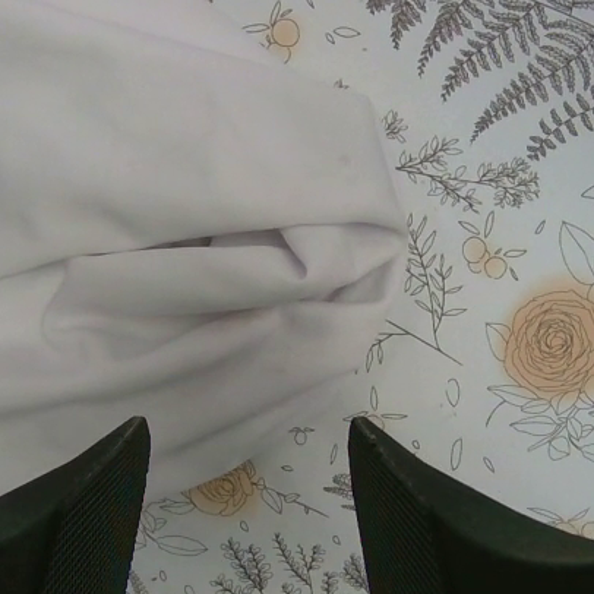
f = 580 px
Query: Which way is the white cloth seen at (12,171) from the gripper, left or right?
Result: left
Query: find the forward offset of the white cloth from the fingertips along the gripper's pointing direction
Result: 84 millimetres
